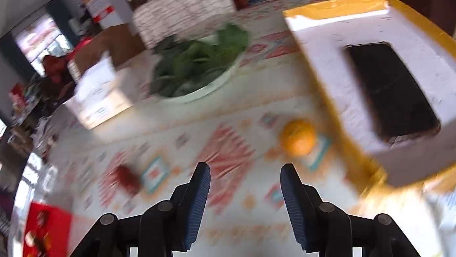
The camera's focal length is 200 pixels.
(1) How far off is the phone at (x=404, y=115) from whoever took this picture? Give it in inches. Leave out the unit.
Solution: 6.1
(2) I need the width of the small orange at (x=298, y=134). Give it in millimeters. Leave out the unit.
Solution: 33
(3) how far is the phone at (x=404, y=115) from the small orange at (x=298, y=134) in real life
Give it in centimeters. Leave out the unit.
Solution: 11.5
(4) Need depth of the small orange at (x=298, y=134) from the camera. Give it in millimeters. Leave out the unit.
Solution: 169
